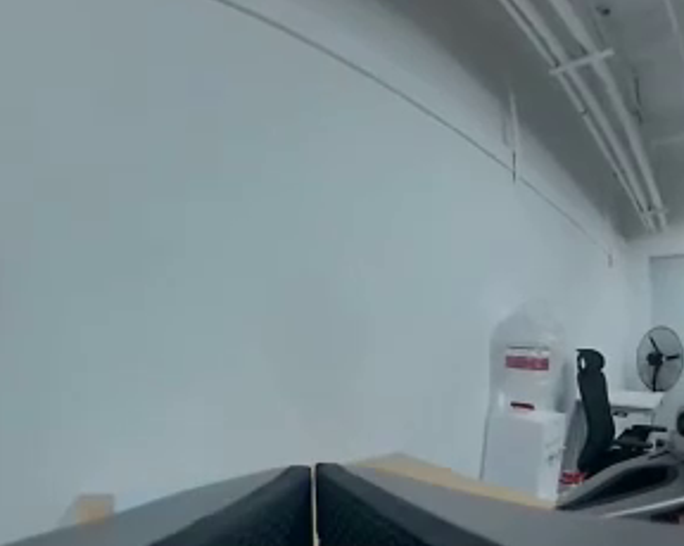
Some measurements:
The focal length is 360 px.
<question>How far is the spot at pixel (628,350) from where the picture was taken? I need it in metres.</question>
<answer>3.86</answer>
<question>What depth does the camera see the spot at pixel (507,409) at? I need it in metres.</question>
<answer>1.53</answer>
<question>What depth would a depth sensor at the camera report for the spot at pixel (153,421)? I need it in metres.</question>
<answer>0.72</answer>
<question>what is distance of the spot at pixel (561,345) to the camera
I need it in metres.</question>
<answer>1.54</answer>
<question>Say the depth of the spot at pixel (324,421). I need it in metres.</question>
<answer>1.02</answer>
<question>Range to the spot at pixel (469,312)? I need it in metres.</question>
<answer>1.55</answer>
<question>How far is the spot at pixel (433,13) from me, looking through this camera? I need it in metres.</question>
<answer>1.68</answer>
